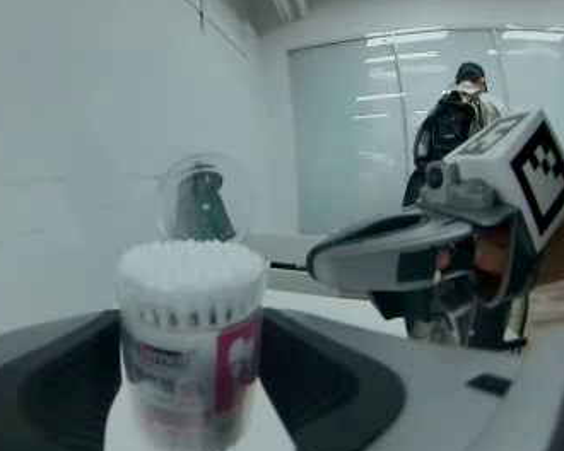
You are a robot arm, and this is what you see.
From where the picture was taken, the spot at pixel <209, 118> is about 1.39 m away.
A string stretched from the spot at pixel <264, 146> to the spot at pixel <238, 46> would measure 0.95 m.
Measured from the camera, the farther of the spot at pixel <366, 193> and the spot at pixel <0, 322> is the spot at pixel <366, 193>.
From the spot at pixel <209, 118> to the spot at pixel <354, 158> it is 1.62 m.
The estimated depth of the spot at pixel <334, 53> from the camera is 2.37 m.
